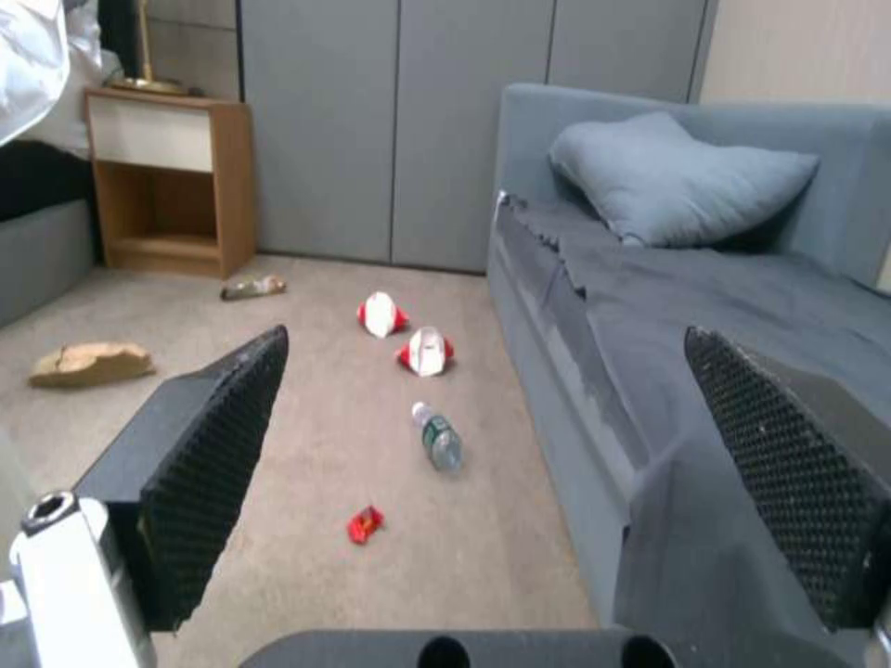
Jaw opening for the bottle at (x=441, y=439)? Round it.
Approximately 6 cm.

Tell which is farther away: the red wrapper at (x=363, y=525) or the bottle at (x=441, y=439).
The bottle.

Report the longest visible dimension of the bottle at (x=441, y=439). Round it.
Approximately 14 cm.

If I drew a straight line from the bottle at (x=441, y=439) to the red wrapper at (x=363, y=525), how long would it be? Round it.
Approximately 19 cm.

